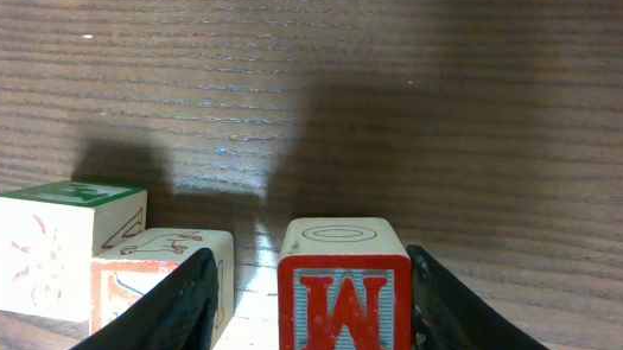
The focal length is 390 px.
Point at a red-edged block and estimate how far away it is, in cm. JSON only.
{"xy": [344, 269], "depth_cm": 8.1}
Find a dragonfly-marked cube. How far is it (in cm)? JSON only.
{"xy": [59, 222], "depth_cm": 9.9}
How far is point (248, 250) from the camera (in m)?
0.124
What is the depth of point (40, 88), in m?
0.131
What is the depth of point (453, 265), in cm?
11.6
